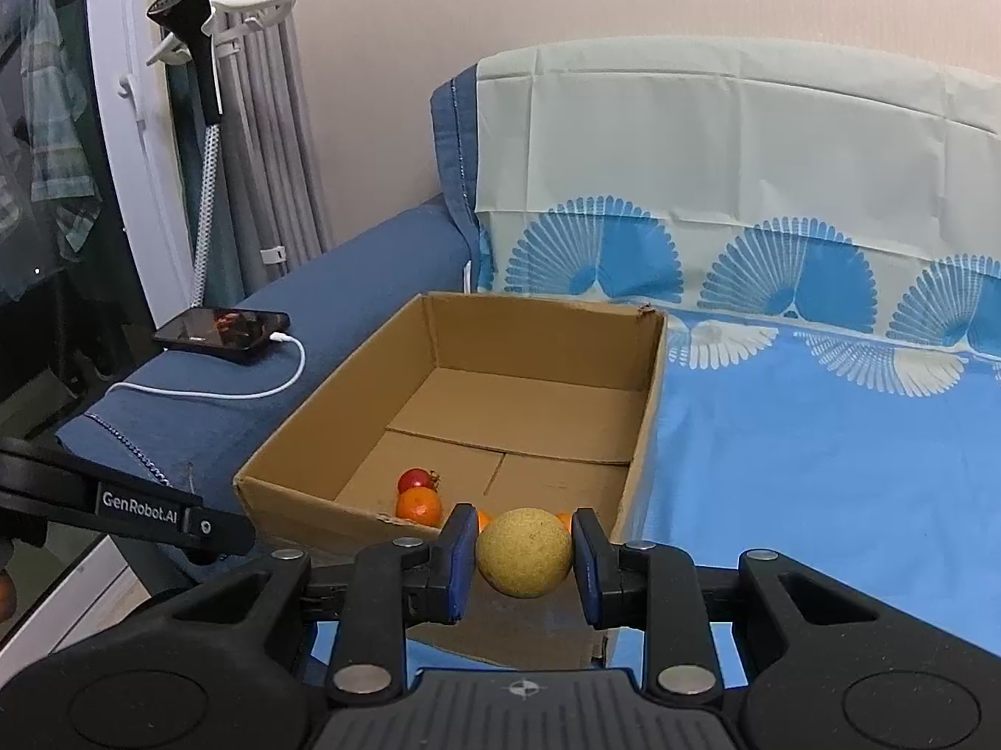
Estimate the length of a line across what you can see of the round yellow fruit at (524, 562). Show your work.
Real span ~ 2.3 cm
Opposite edges: (524, 507), (524, 599)
Span in the image = 599 - 507 = 92 px
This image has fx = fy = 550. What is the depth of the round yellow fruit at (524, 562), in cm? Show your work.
Depth = focal length * real span / span in the image = 550 * 2.3 / 92 = 13.8 cm
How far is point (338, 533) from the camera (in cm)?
34.9
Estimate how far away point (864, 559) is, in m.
0.40
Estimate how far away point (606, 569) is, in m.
0.10
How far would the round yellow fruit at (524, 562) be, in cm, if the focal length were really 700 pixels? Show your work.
Depth = focal length * real span / span in the image = 700 * 2.3 / 92 = 17.5 cm
